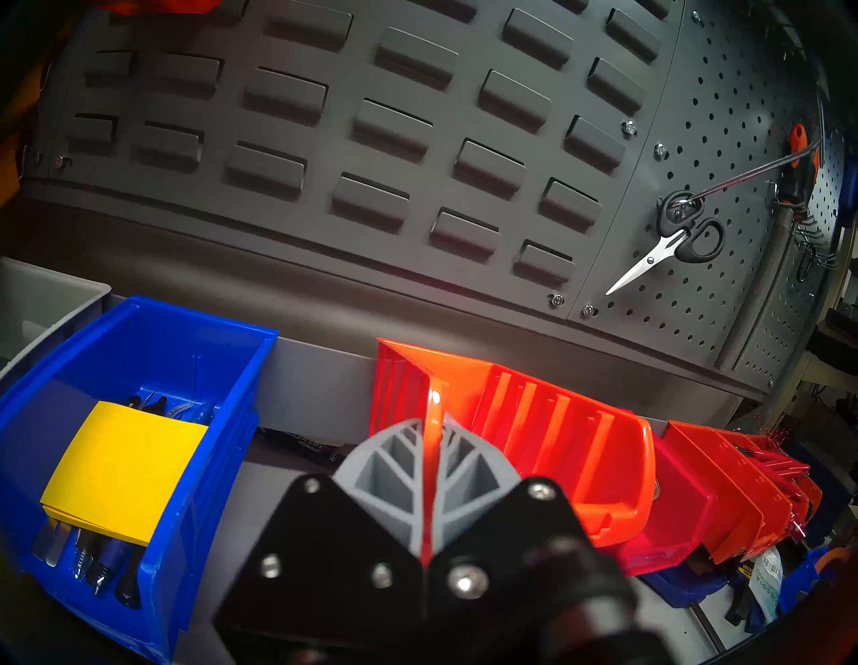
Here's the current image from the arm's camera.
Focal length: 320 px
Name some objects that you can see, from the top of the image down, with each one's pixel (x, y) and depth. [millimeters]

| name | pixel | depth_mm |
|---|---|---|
| black-handled scissors | [678, 216] | 244 |
| red plastic bin | [601, 456] | 147 |
| red plastic bin | [682, 512] | 227 |

